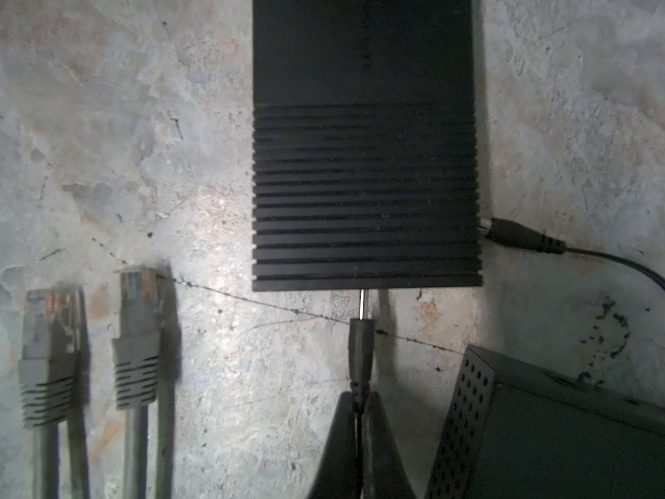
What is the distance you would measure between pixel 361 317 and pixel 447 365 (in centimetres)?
3.8

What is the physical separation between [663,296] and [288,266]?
139 millimetres

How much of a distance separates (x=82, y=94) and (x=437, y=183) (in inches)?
5.42

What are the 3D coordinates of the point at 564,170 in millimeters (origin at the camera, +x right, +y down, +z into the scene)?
(89, -29, 100)

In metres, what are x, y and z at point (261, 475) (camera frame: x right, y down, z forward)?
(-0.026, 0.078, 0.109)

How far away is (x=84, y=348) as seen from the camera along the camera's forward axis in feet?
0.380

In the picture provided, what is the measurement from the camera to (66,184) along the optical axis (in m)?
0.118

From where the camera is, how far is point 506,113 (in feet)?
0.335

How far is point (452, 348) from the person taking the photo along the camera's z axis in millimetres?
102

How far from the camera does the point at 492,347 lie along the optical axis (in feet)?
0.332

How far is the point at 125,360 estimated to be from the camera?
101 millimetres

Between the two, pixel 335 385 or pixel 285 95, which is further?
pixel 335 385

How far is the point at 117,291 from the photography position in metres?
0.115

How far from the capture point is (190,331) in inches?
4.42

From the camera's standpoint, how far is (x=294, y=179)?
0.271 ft

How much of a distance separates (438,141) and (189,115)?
9.4 centimetres

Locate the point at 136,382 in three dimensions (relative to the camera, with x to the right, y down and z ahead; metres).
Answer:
(-0.065, 0.042, 0.102)

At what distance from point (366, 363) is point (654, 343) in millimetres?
110

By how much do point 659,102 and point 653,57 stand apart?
1.7cm
